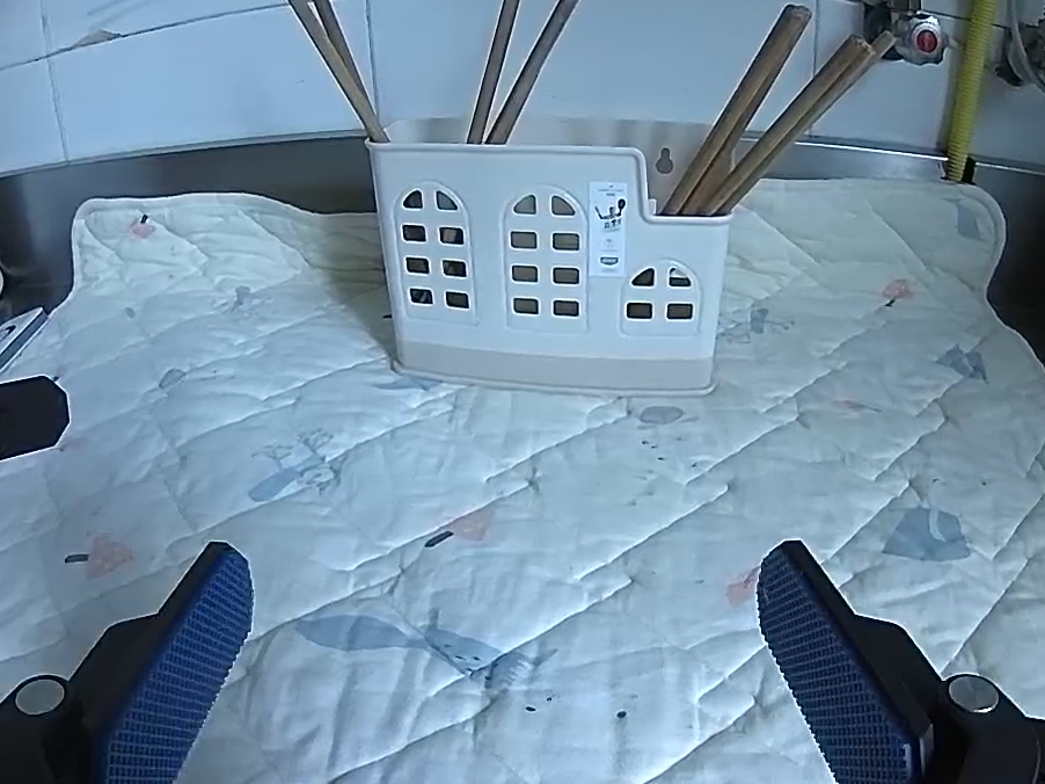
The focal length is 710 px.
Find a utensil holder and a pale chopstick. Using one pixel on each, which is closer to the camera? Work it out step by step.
Utensil holder: at (536, 263), depth: about 37.3 cm
Pale chopstick: at (794, 16), depth: about 25.5 cm
Depths: 25.5 < 37.3
Closer to the camera: pale chopstick
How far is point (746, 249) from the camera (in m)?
0.494
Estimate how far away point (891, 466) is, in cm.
32.6
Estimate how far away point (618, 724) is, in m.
0.223
